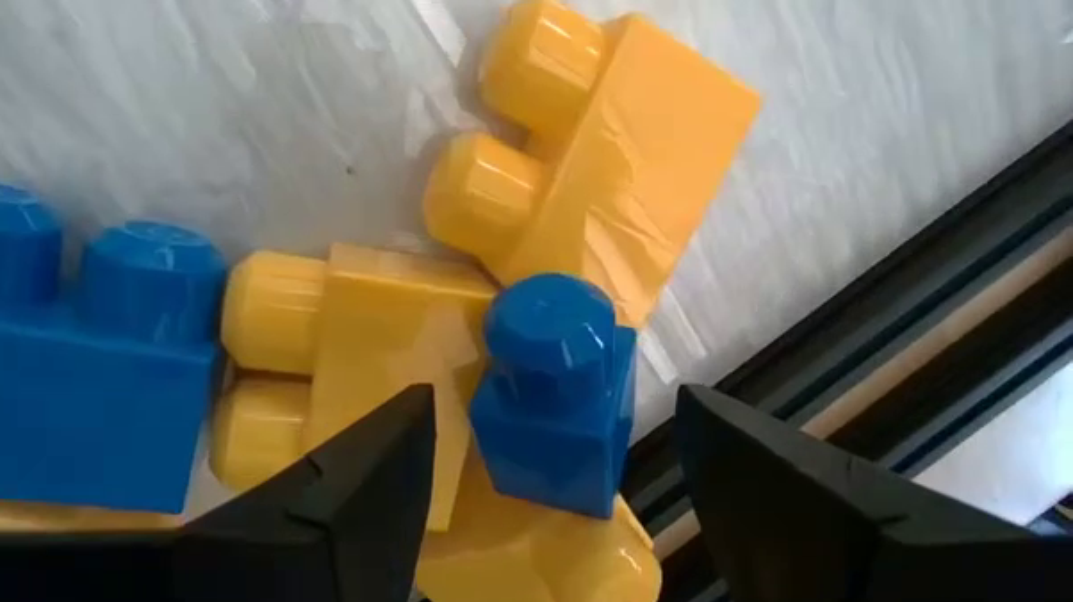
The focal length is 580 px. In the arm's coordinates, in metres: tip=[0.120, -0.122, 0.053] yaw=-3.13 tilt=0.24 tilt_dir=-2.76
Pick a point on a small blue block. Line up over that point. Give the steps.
Small blue block: pixel (546, 392)
Where the gripper would land: (532, 383)
Error right in the image ≈ 0.004 m
Error up in the image ≈ -0.003 m
Image right, in the arm's axes = (cos(yaw), sin(yaw)) = (cos(-3.13), sin(-3.13)) = (-1.000, -0.012)
Image up, in the arm's axes = (-sin(yaw), cos(yaw)) = (0.012, -1.000)
Move = error right × image right + error up × image up = 0.004 × (-1.000, -0.012) + (-0.003) × (0.012, -1.000) = (-0.004, 0.003) m
Goal = tip + move = (0.120, -0.122) + (-0.004, 0.003) = (0.116, -0.119) m
Distance to move = √((-0.004)² + 0.003²) = 0.005 m
Lined up to begin with (within 0.02 m)? 0.005 < 0.02, so yes
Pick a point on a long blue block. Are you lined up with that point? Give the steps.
Long blue block: pixel (56, 357)
Where the gripper would land: (532, 383)
Error right in the image ≈ -0.096 m
Error up in the image ≈ 0.008 m
Image right, in the arm's axes = (cos(yaw), sin(yaw)) = (cos(-3.13), sin(-3.13)) = (-1.000, -0.012)
Image up, in the arm's axes = (-sin(yaw), cos(yaw)) = (0.012, -1.000)
Move = error right × image right + error up × image up = -0.096 × (-1.000, -0.012) + 0.008 × (0.012, -1.000) = (0.096, -0.007) m
Goal = tip + move = (0.120, -0.122) + (0.096, -0.007) = (0.216, -0.129) m
Distance to move = √(0.096² + (-0.007)²) = 0.096 m
Lined up (within 0.02 m)? 0.096 ≥ 0.02, so no
